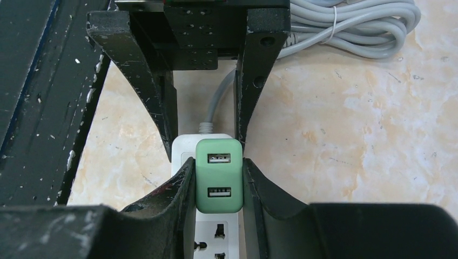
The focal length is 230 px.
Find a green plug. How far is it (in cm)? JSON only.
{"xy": [218, 152], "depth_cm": 12.6}
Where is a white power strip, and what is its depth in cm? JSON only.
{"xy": [221, 245], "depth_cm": 16.6}
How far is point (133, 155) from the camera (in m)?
0.22
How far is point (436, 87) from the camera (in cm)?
23.5
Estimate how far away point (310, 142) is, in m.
0.22
